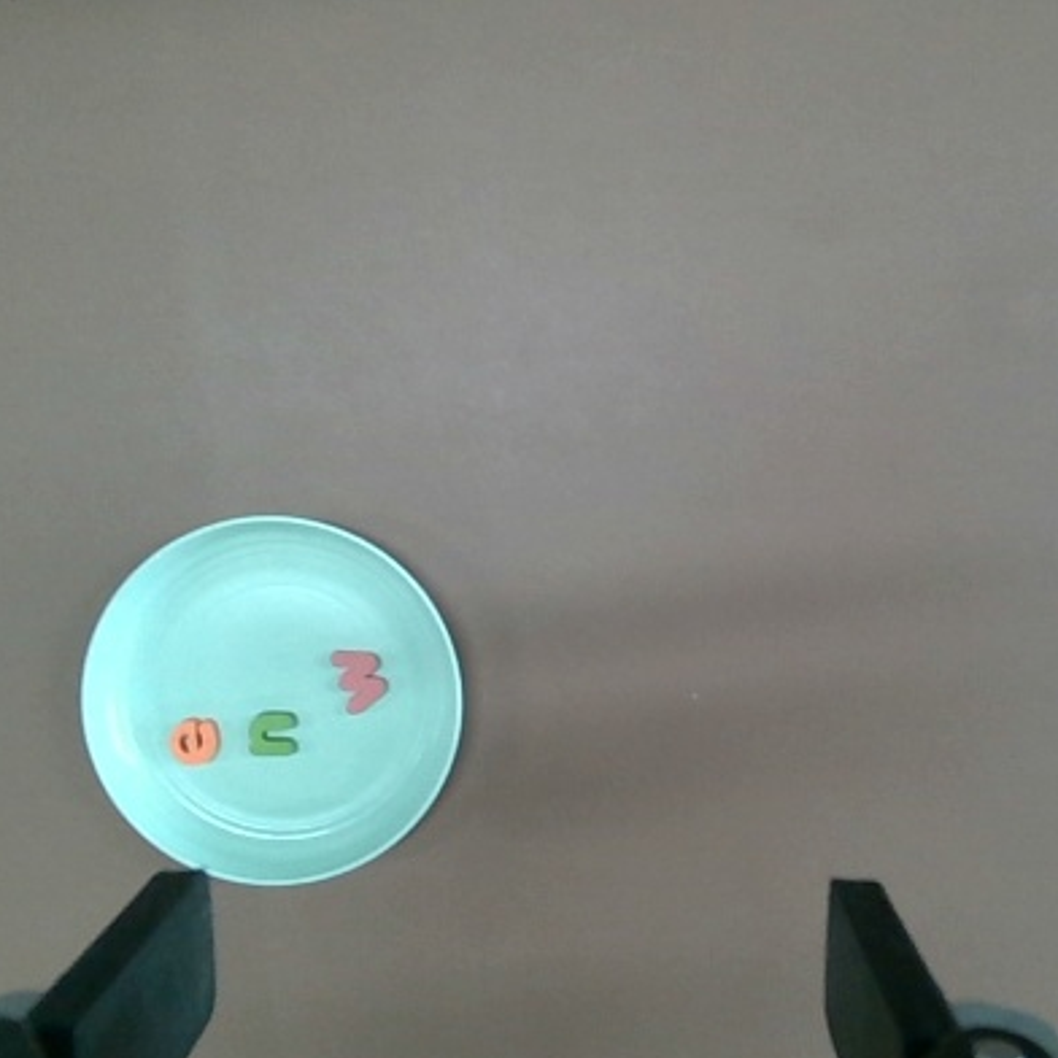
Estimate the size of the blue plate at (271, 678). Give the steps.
True size ≈ 19.8 cm
Edge pixels: (82, 700), (460, 700)
Size in the image = 460 - 82 = 378 px
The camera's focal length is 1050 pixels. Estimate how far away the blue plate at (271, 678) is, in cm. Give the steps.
Distance from the camera = focal length × true size / size in the image = 1050 × 19.8 / 378 = 55.0 cm
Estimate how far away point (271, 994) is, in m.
0.58
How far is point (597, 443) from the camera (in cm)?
57.5
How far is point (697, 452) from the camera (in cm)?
57.8
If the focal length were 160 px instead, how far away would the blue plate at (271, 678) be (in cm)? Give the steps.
Distance from the camera = focal length × true size / size in the image = 160 × 19.8 / 378 = 8.4 cm
